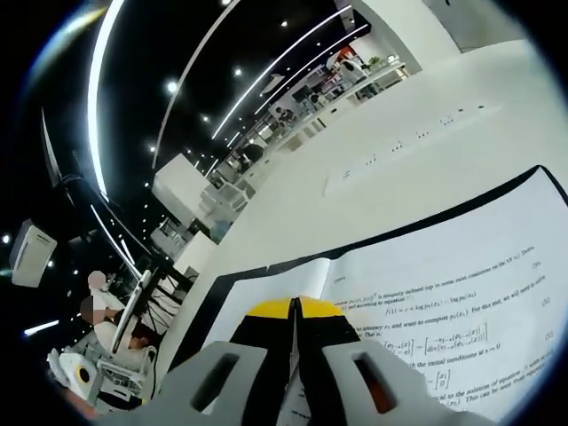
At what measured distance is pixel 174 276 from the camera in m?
0.52

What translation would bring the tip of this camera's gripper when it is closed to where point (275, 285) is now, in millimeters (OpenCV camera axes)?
(-21, 15, 77)

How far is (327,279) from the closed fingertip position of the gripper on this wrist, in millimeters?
35

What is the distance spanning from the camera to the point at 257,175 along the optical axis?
2.61 metres

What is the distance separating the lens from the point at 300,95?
4.31m

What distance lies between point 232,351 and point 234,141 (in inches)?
214.60

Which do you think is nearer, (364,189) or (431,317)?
(431,317)

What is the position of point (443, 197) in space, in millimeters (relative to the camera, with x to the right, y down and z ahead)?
(125, -16, 116)

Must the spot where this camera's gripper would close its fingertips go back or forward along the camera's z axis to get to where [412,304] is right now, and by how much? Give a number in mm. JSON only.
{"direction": "back", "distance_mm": 46}

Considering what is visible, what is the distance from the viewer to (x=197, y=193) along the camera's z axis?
401.7 centimetres

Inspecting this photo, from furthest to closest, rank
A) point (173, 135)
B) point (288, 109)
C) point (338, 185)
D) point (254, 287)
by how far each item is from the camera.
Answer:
1. point (288, 109)
2. point (173, 135)
3. point (338, 185)
4. point (254, 287)

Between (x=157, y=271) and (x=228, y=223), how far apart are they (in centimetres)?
339.1

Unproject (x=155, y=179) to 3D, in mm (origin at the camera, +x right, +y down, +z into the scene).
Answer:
(-3280, -911, 3628)

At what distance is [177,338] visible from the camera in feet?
0.97

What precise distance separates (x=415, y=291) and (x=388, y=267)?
32 millimetres

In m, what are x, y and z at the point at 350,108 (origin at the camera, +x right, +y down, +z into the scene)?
(0.652, -1.197, 1.747)

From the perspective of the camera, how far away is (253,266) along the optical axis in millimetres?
288

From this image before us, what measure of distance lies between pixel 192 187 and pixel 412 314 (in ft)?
15.29

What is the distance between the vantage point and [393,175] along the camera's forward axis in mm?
190

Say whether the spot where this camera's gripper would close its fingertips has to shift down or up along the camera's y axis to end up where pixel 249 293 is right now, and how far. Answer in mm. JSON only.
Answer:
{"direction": "down", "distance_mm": 40}

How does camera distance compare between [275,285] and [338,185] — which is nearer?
[275,285]

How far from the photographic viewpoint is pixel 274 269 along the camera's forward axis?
234 millimetres

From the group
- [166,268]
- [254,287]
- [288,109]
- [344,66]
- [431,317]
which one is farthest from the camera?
[288,109]

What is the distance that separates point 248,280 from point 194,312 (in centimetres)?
19.8

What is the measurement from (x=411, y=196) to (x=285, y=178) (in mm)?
475

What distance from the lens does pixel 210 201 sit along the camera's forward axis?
359.4 cm

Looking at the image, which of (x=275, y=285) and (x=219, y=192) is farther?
(x=219, y=192)
